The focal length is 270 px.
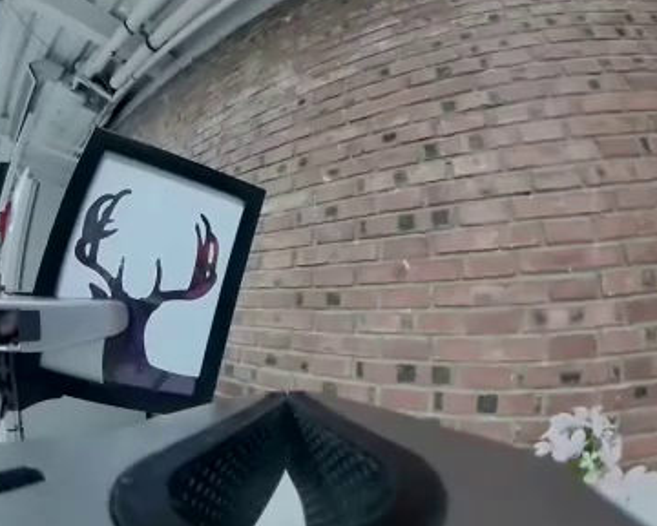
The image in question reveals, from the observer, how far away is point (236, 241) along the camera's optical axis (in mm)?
206

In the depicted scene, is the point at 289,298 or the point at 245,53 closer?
the point at 289,298

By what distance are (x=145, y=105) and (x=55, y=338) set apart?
83.88 inches

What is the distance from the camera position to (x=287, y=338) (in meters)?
0.753

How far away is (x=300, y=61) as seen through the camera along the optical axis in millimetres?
889

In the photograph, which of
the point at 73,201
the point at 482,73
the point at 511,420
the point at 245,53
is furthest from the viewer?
the point at 245,53

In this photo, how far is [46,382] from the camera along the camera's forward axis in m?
0.119

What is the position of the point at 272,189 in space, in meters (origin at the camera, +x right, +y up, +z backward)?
(-0.177, 0.241, -0.853)

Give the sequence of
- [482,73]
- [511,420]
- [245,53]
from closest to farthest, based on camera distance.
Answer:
1. [511,420]
2. [482,73]
3. [245,53]

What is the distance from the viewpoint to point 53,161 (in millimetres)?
1023

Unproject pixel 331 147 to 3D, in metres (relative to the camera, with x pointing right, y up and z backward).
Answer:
(0.013, 0.343, -0.777)

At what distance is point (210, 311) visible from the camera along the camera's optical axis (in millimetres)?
190

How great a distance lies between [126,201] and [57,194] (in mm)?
915

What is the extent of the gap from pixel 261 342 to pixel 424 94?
2.783ft

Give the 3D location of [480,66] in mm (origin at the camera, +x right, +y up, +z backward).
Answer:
(425, 518, -606)

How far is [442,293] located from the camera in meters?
0.600

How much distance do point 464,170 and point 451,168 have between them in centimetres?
3.0

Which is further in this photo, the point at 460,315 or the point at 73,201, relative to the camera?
the point at 460,315

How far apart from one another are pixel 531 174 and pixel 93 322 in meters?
0.767

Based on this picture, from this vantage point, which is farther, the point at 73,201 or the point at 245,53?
the point at 245,53

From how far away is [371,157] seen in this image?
71.7cm

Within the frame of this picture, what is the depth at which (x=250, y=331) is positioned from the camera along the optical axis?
31.97 inches

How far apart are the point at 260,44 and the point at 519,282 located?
1.339 meters
